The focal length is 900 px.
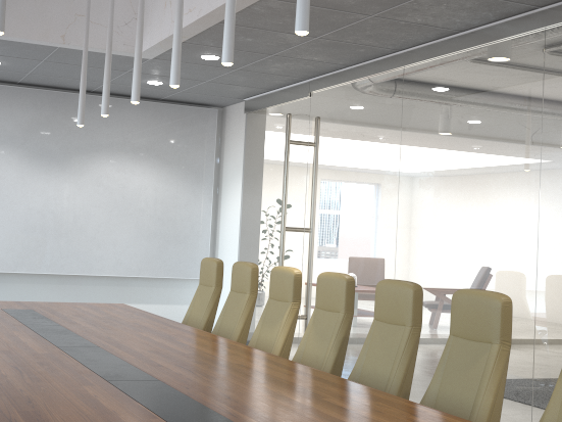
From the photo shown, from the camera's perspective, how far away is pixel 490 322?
463 cm

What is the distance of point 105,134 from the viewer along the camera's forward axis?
1242 centimetres

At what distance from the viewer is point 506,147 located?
7358mm

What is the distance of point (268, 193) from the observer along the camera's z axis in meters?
11.6

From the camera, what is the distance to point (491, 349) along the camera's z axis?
15.1 feet

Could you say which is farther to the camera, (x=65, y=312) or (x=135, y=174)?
(x=135, y=174)

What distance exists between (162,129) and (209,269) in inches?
192

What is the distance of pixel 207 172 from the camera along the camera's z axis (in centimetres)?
1305

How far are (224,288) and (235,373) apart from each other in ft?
26.4

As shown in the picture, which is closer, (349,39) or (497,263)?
(497,263)

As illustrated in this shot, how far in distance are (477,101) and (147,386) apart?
179 inches

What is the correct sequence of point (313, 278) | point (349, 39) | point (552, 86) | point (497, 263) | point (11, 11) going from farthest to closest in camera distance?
point (313, 278) > point (11, 11) > point (349, 39) > point (497, 263) > point (552, 86)

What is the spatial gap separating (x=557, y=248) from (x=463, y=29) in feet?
7.14

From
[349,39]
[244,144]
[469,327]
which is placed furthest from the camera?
[244,144]

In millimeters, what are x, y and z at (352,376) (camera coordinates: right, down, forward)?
(437, 1013, 5603)

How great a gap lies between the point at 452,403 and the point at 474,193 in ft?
10.8

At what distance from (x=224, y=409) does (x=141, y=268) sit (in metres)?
9.00

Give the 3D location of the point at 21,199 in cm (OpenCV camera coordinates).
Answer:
(-345, -15, 1194)

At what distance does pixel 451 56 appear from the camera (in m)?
8.12

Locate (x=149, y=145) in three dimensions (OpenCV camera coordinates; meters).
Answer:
(-1.86, -0.92, 12.69)

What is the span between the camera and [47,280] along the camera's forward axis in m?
12.3

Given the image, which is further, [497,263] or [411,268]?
[411,268]

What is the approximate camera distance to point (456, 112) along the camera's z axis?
800cm
